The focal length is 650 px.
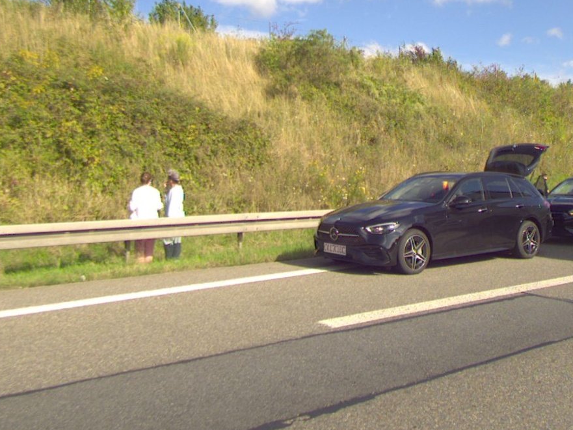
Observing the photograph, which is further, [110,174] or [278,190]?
[278,190]

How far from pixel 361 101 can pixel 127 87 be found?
33.2 feet

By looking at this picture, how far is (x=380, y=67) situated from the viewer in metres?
28.7

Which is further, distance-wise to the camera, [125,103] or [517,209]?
[125,103]

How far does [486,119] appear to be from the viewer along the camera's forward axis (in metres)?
28.8

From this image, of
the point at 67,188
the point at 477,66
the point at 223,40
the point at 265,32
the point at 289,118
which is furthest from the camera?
the point at 477,66

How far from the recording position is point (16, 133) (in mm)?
13427

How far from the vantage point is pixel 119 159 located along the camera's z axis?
14255 mm

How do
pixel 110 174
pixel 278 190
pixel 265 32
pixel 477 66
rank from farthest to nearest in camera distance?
1. pixel 477 66
2. pixel 265 32
3. pixel 278 190
4. pixel 110 174

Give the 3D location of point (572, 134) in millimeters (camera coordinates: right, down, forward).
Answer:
(14147, -3819, 30556)

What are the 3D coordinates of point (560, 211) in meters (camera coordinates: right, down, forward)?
(5.74, -0.07, 13.00)

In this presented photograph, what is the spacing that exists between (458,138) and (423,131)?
1566mm

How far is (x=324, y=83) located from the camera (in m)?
22.9

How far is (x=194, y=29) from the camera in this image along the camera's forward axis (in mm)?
25286

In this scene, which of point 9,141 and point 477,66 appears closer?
point 9,141

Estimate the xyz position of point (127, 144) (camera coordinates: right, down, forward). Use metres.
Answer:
(-3.41, -1.50, 14.43)

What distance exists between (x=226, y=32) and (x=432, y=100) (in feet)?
30.4

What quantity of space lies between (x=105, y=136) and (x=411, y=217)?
7.67 m

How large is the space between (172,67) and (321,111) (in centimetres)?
506

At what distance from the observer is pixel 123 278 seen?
8870 mm

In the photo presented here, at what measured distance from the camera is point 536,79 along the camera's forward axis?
3741 centimetres

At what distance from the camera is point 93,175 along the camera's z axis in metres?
13.8

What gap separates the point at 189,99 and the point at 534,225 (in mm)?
9542
